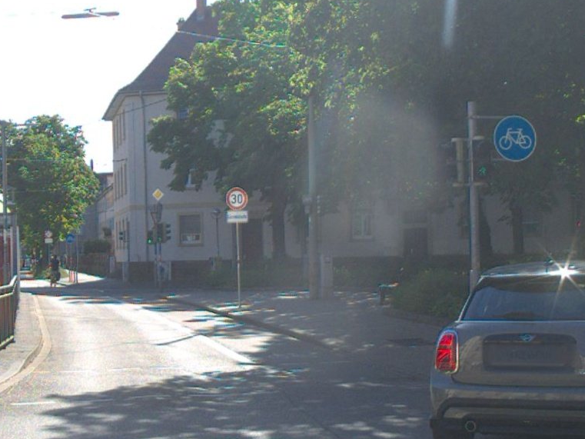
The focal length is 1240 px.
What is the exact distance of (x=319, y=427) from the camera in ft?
36.3

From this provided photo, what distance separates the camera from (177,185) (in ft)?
206

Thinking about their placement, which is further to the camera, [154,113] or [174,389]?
[154,113]

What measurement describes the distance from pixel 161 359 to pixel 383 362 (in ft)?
11.1

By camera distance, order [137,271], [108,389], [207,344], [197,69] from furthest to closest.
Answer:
[137,271]
[197,69]
[207,344]
[108,389]

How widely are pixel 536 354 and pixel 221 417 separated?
148 inches

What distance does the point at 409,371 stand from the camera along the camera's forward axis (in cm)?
1736

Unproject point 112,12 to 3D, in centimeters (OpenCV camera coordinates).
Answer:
(-526, -576, 3611)

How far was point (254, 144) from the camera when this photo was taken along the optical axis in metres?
51.8

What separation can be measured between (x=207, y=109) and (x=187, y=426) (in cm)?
5184

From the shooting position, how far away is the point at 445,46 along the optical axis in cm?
2611

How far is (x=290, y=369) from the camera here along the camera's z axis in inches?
684

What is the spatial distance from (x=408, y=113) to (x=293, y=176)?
85.2 feet

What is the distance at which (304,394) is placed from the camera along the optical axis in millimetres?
13840

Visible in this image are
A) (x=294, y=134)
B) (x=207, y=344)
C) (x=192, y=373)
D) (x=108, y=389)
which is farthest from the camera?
(x=294, y=134)

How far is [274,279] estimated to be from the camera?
149ft

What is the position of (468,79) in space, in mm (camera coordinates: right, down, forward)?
(2989, -2275, 21703)

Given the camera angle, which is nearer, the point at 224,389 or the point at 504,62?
the point at 224,389

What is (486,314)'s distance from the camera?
30.6 feet

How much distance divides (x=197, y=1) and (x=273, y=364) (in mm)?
58040

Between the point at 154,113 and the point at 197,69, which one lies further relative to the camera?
the point at 154,113

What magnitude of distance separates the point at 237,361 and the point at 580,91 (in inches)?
325

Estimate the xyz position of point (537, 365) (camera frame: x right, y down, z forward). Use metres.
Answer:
(1.73, 0.99, 8.98)
